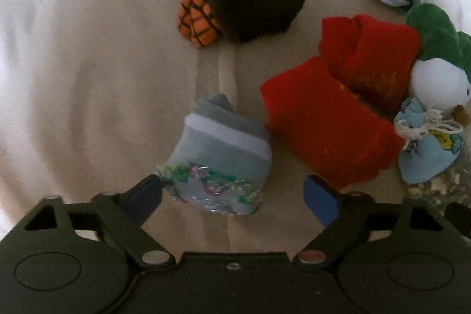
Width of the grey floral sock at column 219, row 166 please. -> 5.1 cm
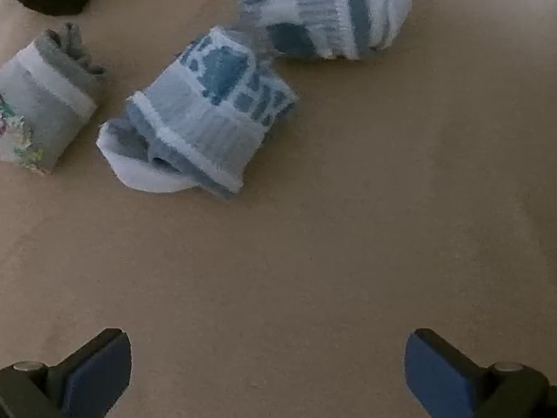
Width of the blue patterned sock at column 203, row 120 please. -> 5.1 cm
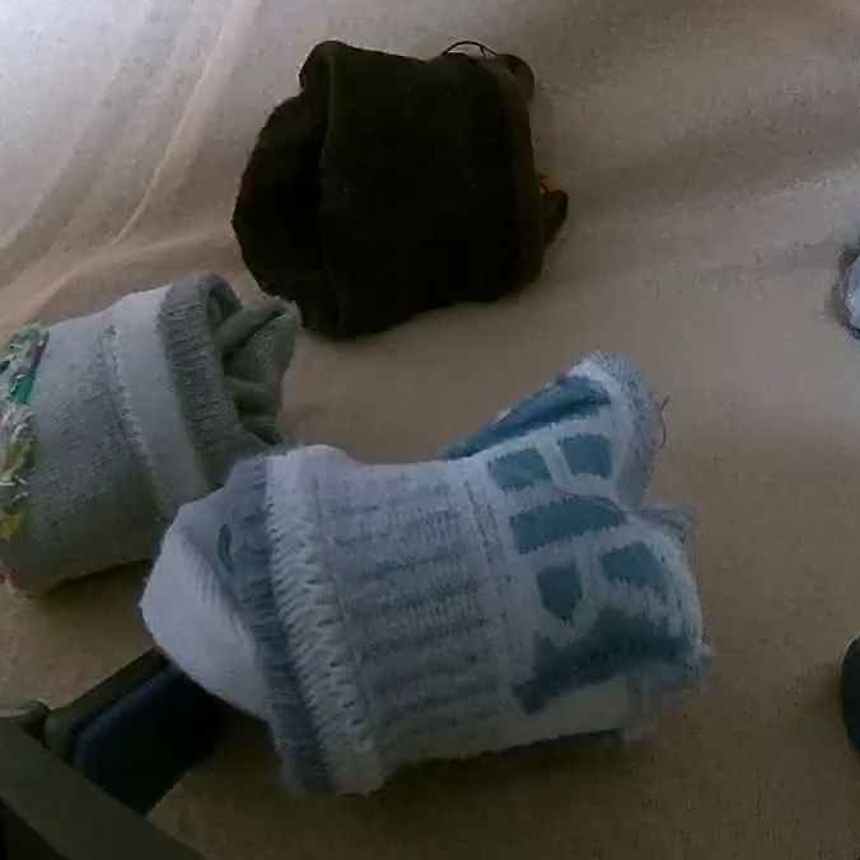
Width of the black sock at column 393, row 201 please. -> 8.6 cm
